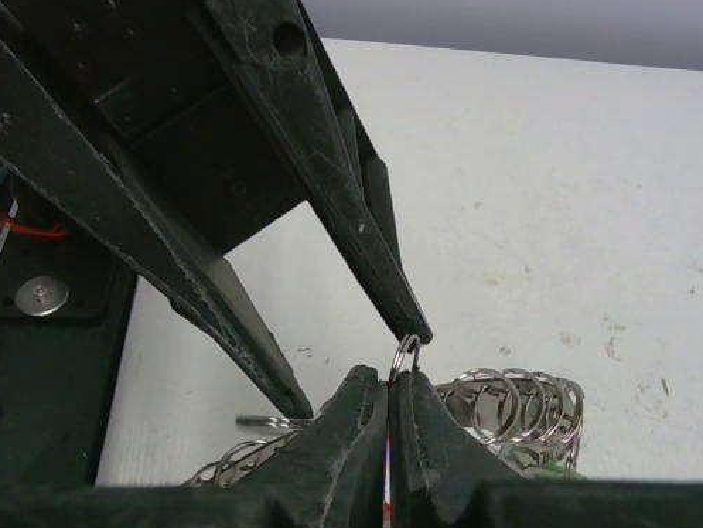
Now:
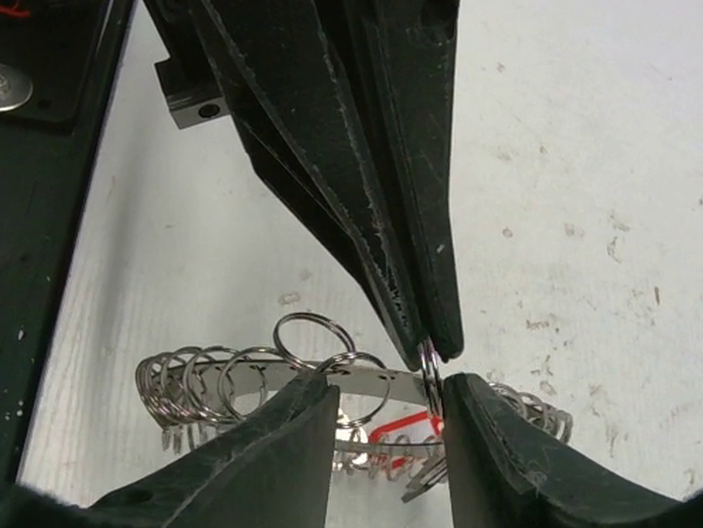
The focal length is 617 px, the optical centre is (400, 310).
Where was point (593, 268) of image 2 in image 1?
[595, 370]
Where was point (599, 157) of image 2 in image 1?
[583, 267]
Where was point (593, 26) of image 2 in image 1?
[558, 155]
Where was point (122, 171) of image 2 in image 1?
[147, 350]
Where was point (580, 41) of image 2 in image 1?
[548, 170]
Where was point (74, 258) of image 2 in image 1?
[107, 433]
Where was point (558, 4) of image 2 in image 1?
[522, 143]
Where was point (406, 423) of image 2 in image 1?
out of view
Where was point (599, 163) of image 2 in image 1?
[584, 272]
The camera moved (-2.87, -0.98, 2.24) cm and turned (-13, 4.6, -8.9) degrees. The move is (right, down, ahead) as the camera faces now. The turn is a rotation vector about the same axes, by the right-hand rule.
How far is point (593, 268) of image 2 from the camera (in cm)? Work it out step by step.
In image 1: (595, 370)
Lens distortion: small
Corrected for the turn = (595, 370) rotated by (13, -4.6, 8.9) degrees = (541, 255)
Shift in x = 541 - 593 = -52 px
Pixels from centre = 541 - 400 = 141 px
Depth = (focal length * move right - pixels from centre * move ahead) / shift = (617 * (-2.87) - 141 * 2.24) / (-52) = (-1770.79 - 315.84) / (-52) = -2086.63 / (-52) = 40.1 cm
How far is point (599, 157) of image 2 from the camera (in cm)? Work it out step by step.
In image 1: (583, 267)
Lens distortion: small
Corrected for the turn = (583, 267) rotated by (13, -4.6, 8.9) degrees = (551, 151)
Shift in x = 551 - 599 = -48 px
Pixels from centre = 551 - 400 = 151 px
Depth = (focal length * move right - pixels from centre * move ahead) / shift = (617 * (-2.87) - 151 * 2.24) / (-48) = (-1770.79 - 338.24) / (-48) = -2109.03 / (-48) = 43.9 cm
